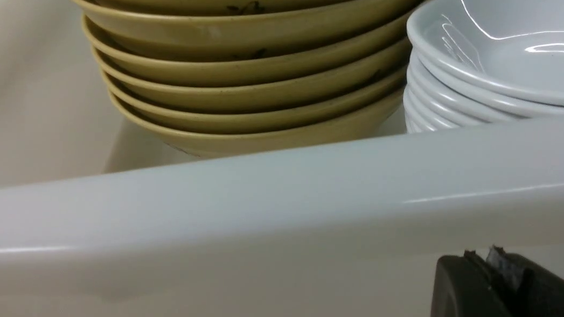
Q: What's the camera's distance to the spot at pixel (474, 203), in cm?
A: ~11.1 centimetres
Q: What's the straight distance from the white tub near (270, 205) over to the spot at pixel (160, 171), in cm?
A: ~3.3 centimetres
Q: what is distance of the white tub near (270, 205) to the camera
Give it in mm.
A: ~116 millimetres
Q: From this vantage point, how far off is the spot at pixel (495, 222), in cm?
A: ~11.3 centimetres
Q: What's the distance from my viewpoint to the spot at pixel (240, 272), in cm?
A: ~12.1 centimetres
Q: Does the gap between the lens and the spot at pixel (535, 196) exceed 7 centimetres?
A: yes
